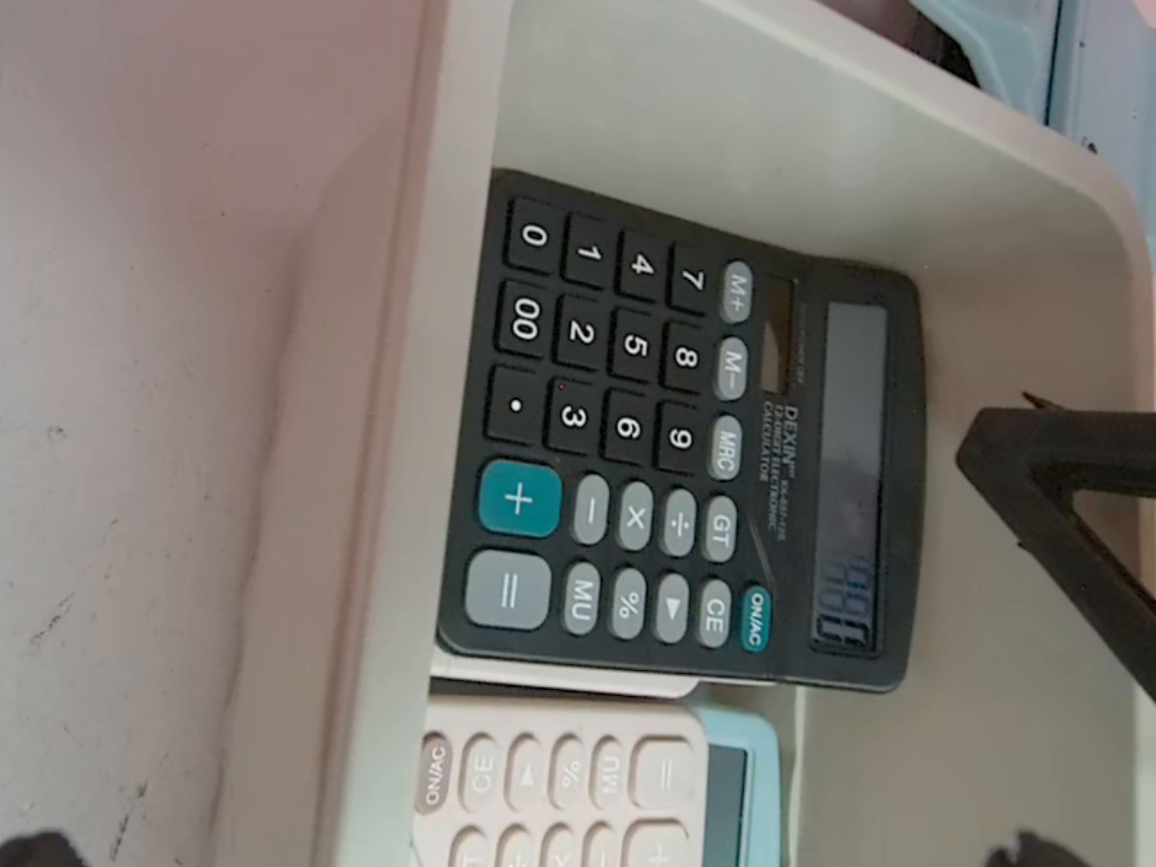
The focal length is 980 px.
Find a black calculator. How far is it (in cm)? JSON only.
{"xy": [686, 498], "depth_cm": 26.8}
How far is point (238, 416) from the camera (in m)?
0.273
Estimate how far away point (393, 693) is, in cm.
13.8
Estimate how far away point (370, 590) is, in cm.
13.8
